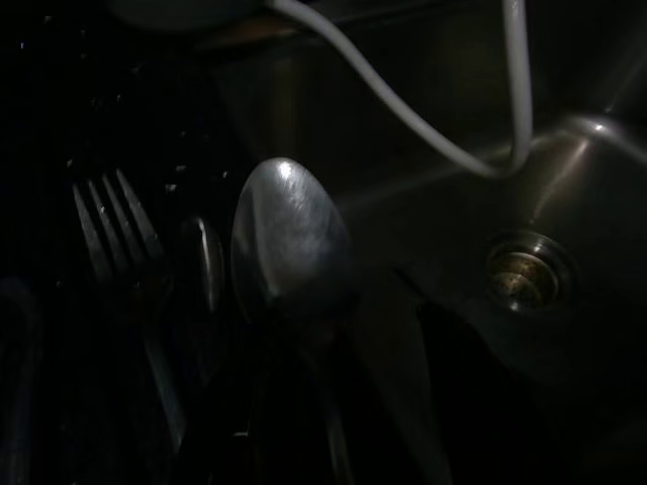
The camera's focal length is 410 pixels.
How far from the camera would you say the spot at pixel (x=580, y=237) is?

approximately 44.5 cm

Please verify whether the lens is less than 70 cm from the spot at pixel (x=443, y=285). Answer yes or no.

yes

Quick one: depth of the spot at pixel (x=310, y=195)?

approximately 12.2 cm

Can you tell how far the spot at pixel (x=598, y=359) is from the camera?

approximately 37.3 cm

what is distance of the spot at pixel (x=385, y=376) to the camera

approximately 11.5 cm

